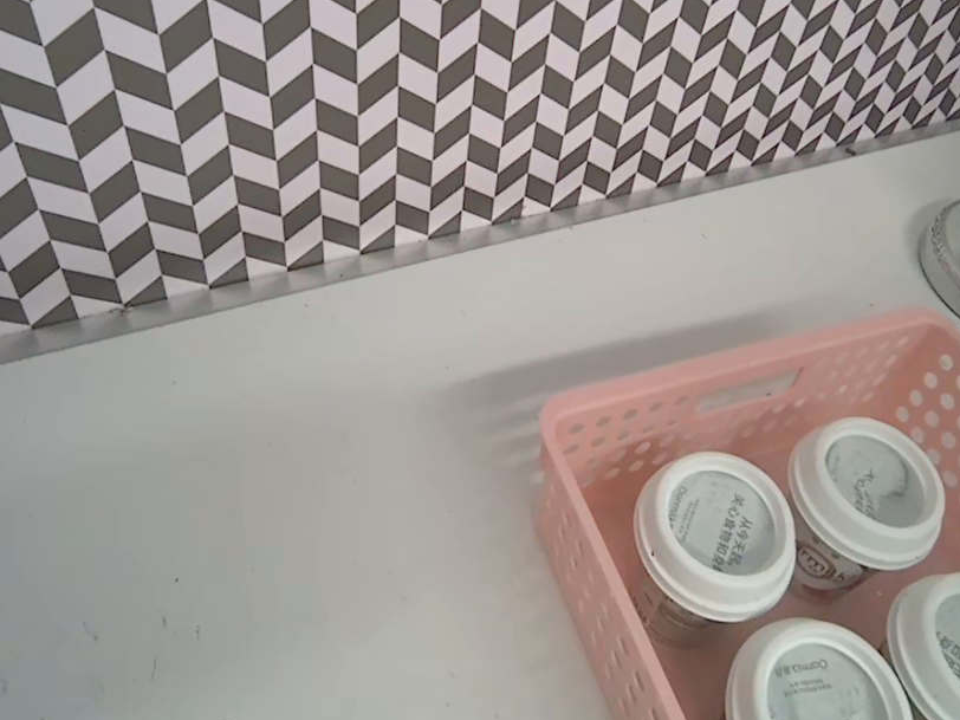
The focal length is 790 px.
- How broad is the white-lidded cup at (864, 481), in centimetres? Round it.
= 7
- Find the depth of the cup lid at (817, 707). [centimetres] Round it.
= 32
